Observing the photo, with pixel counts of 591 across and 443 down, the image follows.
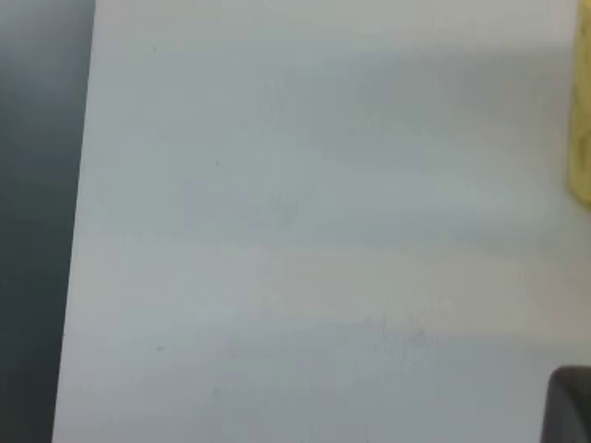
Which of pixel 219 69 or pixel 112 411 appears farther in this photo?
pixel 219 69

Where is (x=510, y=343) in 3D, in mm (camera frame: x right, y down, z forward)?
(73, 41, 335)

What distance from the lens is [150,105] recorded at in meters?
0.450

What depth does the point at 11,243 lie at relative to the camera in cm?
72.4

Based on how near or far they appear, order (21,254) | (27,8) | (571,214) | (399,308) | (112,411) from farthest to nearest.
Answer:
(21,254) > (27,8) > (571,214) > (399,308) > (112,411)

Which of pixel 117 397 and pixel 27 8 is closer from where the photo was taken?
pixel 117 397

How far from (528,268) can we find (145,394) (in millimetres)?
148

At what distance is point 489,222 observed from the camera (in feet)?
1.260

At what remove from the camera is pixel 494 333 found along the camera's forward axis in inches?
13.30

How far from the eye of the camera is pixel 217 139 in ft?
1.404

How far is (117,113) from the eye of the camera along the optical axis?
44.4 centimetres

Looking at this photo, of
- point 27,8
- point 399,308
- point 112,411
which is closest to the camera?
point 112,411

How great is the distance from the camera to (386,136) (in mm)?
429

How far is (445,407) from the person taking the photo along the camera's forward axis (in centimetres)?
31.4

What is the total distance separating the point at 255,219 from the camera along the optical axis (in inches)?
15.16

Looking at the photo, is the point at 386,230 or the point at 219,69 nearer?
the point at 386,230

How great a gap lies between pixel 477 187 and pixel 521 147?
0.121 ft

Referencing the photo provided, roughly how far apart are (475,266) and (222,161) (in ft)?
0.391

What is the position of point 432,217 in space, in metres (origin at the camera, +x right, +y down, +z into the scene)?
(0.054, -0.002, 0.386)

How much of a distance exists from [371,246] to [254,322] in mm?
60

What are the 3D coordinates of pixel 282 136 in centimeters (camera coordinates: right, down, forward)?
(-0.6, -3.8, 43.0)

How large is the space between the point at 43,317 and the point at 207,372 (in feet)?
1.613

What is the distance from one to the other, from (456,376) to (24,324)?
53.8 cm
